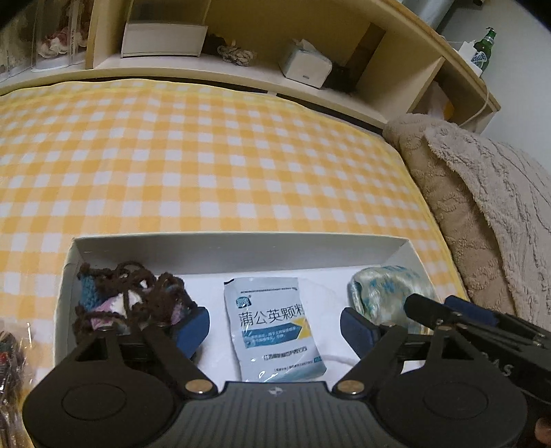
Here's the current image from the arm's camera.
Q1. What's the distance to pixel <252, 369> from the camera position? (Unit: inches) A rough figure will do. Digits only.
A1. 7

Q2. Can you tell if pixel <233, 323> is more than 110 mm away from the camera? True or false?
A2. True.

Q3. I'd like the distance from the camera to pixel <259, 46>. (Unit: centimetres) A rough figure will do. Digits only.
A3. 52

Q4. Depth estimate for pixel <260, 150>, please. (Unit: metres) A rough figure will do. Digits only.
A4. 0.33

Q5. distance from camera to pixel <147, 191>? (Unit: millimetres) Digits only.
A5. 232

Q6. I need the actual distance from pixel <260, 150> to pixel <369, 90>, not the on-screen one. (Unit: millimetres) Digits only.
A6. 541

